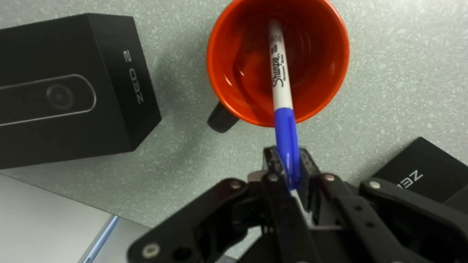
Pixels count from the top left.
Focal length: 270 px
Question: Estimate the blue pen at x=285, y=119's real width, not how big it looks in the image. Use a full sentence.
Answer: The blue pen at x=285, y=119 is roughly 1.2 cm across.

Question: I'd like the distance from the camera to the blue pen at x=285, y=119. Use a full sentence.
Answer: From where the picture was taken, the blue pen at x=285, y=119 is about 16.7 cm away.

